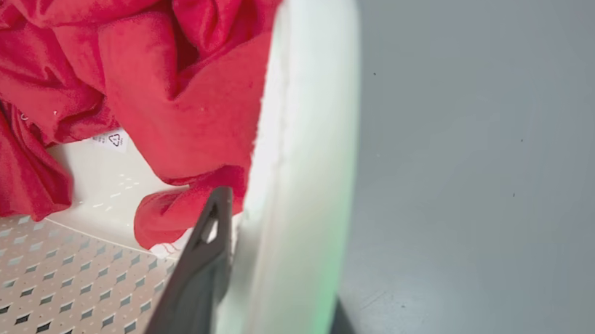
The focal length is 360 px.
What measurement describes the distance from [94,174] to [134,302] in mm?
98

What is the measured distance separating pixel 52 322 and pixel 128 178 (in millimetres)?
100

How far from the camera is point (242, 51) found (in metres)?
0.169

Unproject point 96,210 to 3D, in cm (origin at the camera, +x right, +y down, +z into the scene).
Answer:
(-14.5, 3.1, 23.9)

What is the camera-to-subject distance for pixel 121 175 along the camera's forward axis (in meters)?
0.233

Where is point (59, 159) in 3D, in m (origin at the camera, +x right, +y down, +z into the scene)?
(-0.172, -0.006, 0.236)

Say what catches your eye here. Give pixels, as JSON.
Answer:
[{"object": "smooth grey floor", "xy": [542, 172]}]

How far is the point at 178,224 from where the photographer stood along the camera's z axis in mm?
201

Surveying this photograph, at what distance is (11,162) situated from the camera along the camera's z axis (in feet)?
0.697

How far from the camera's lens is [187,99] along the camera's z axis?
0.533ft

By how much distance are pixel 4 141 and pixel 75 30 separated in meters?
0.100

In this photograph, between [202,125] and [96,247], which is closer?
[202,125]

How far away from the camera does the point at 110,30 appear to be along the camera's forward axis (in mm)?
168

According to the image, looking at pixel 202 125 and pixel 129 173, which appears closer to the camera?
pixel 202 125

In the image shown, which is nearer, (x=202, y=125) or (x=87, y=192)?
(x=202, y=125)

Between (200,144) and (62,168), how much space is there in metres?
0.138

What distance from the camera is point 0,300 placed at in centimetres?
16.7

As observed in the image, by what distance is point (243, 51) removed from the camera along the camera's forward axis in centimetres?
16.9
